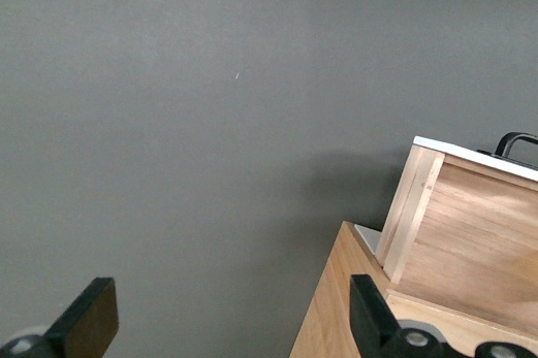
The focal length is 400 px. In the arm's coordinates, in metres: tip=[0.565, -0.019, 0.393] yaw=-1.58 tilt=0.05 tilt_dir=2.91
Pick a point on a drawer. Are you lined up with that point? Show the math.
Drawer: at (484, 229)
Where the gripper would land: (256, 156)
Error right in the image ≈ 0.261 m
Error up in the image ≈ -0.069 m
Image right, in the arm's axes = (cos(yaw), sin(yaw)) = (cos(-1.58), sin(-1.58)) = (-0.009, -1.000)
Image up, in the arm's axes = (-sin(yaw), cos(yaw)) = (1.000, -0.009)
Move = error right × image right + error up × image up = 0.261 × (-0.009, -1.000) + (-0.069) × (1.000, -0.009) = (-0.071, -0.260) m
Goal = tip + move = (0.565, -0.019) + (-0.071, -0.260) = (0.494, -0.279) m
Distance to move = √((-0.071)² + (-0.260)²) = 0.270 m
Lined up (within 0.02 m)? 0.270 ≥ 0.02, so no
